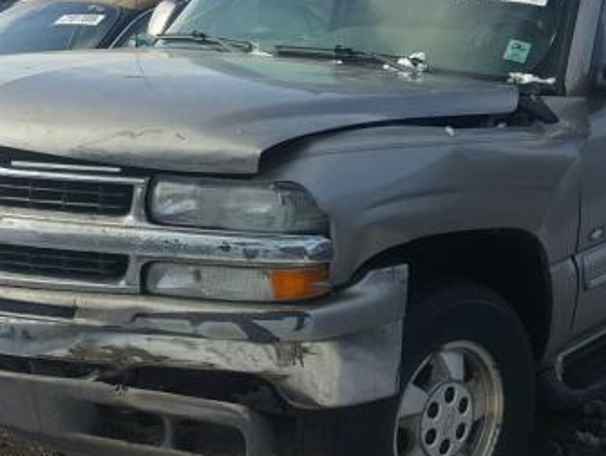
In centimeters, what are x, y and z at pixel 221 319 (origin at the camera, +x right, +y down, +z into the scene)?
(-19, 22, 287)

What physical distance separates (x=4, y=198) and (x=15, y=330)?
346 millimetres

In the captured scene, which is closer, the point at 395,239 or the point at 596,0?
the point at 395,239

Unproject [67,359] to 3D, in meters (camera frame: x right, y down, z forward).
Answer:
(-0.58, 0.33, 3.01)

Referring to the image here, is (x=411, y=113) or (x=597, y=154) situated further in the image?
(x=597, y=154)

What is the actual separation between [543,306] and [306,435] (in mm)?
1086

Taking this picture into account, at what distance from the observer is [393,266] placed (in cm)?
304

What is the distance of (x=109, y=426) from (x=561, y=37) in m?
1.90

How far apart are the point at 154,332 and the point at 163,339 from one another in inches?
1.1

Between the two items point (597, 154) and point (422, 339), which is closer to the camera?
point (422, 339)

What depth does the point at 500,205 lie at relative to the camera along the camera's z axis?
11.2 ft

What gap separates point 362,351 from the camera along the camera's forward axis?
2.94m

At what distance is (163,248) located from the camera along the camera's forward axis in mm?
2889

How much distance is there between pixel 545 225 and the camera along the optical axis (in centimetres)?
363

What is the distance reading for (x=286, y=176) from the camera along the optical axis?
2877 mm

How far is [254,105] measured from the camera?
3058mm

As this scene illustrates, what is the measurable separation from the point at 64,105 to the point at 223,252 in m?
0.64

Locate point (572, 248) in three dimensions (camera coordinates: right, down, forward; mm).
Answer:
(860, 66, 3811)

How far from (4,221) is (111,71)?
0.69 m

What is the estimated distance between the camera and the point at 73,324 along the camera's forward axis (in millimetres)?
2969

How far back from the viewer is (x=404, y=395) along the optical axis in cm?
326
